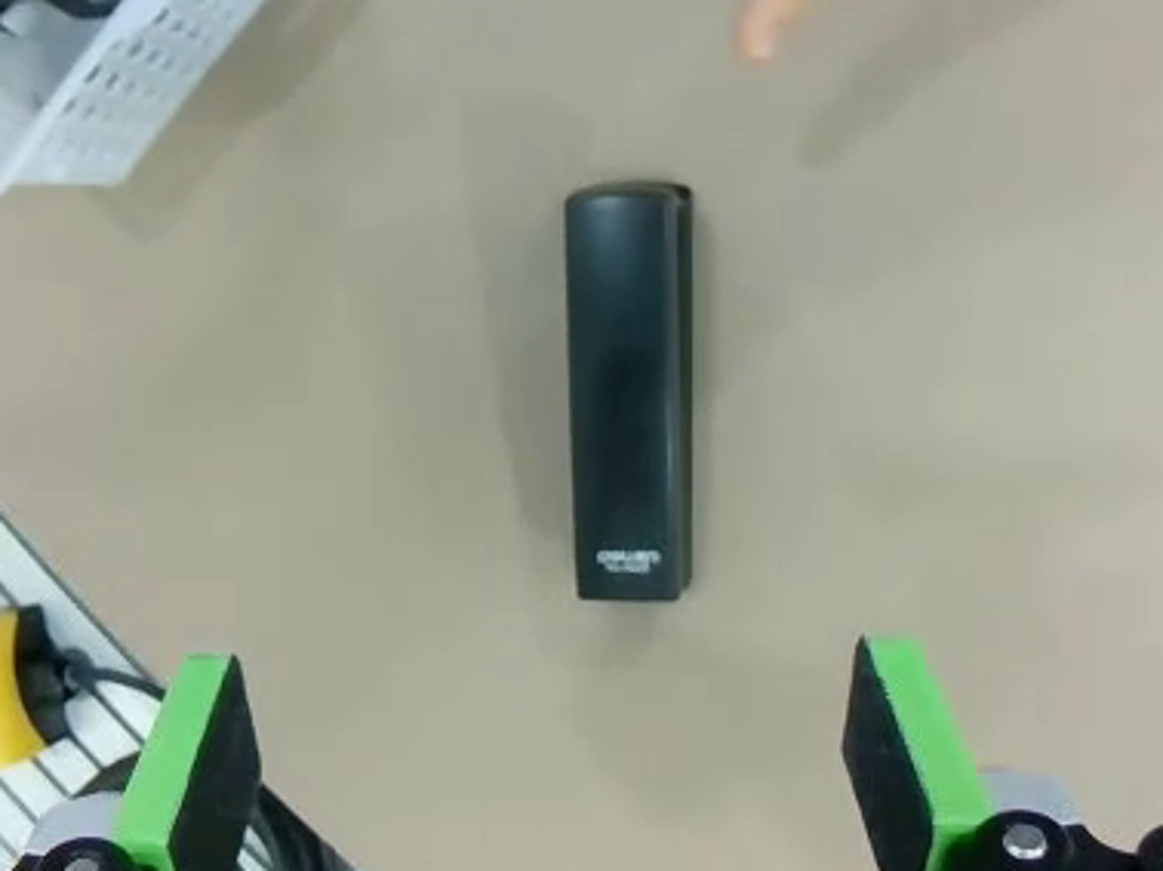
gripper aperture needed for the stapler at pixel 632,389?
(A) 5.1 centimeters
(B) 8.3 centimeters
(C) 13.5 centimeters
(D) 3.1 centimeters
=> (D) 3.1 centimeters
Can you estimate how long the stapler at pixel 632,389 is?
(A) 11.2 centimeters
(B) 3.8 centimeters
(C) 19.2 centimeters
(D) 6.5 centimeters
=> (A) 11.2 centimeters
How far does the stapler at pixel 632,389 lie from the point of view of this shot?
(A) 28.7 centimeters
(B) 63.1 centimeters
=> (A) 28.7 centimeters
